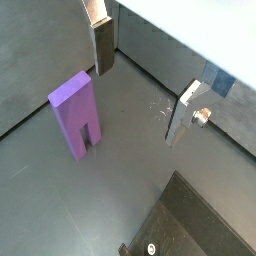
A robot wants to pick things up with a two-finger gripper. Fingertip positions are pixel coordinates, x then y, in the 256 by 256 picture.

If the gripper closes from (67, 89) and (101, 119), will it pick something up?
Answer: Yes

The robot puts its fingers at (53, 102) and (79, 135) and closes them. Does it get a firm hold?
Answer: Yes

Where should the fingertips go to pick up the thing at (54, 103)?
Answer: [[51, 132], [98, 89]]

